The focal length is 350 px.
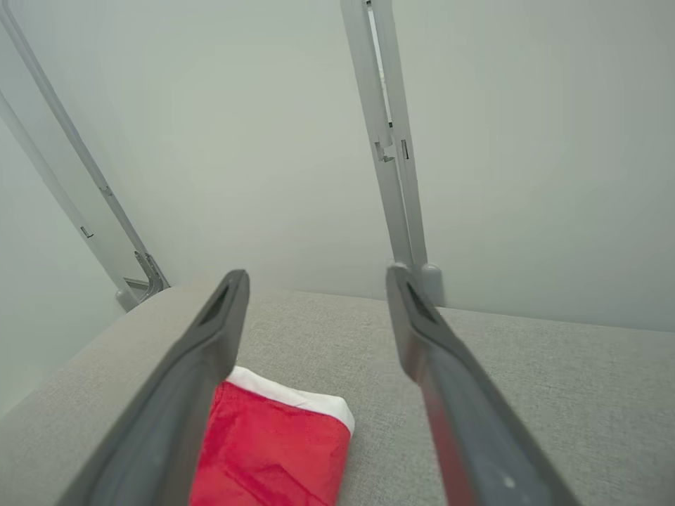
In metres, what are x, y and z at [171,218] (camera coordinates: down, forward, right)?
(-0.111, 1.083, -0.533)

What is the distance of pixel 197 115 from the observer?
31.53 inches

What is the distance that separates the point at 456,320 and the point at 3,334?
1.02 meters

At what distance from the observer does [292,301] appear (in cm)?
53.1

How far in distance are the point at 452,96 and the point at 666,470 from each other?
492mm

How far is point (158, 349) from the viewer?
0.49 meters

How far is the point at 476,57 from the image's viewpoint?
503 mm

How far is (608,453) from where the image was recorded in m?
0.26

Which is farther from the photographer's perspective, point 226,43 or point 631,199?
point 226,43

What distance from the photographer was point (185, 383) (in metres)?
0.07

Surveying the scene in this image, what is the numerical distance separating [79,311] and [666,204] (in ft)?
4.16

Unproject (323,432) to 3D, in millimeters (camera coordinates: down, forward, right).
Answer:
(144, 278, -11)

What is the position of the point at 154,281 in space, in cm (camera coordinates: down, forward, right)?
(11.4, 130.5, -71.5)

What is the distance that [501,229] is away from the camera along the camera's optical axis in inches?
24.50

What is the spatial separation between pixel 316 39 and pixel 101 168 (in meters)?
0.95

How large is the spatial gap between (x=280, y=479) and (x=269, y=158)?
0.65m

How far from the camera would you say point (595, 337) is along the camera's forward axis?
0.36 m

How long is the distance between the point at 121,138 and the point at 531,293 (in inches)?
44.23

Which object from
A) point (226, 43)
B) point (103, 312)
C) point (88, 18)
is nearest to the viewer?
point (226, 43)

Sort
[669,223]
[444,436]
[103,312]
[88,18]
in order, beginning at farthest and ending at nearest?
[103,312] > [88,18] > [669,223] > [444,436]

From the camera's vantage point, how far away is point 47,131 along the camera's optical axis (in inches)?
39.48

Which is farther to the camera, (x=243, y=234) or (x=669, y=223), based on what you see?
(x=243, y=234)

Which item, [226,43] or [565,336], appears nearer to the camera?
[565,336]
